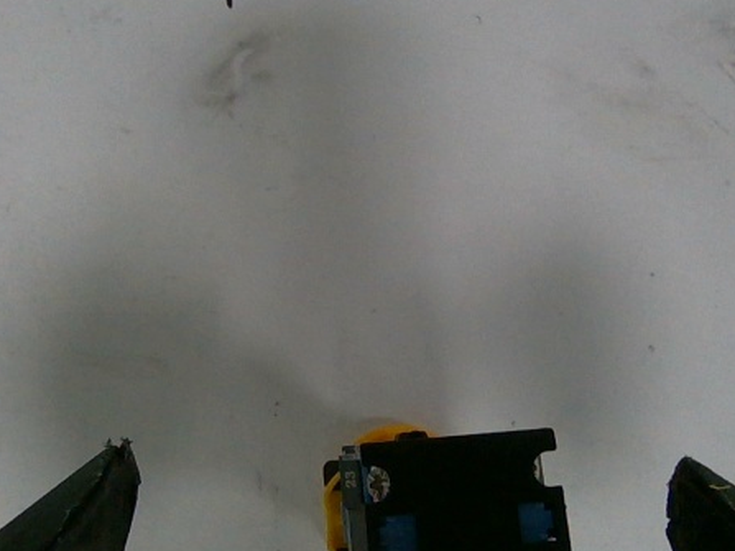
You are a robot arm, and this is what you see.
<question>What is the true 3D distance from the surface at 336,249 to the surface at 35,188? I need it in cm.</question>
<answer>8.8</answer>
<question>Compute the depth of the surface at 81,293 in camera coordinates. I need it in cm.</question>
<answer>17.8</answer>
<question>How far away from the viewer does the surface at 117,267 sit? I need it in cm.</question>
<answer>18.1</answer>
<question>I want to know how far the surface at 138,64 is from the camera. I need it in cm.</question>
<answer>19.9</answer>
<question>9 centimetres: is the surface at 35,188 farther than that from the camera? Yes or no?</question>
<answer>yes</answer>
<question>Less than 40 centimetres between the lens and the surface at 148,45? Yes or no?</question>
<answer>yes</answer>
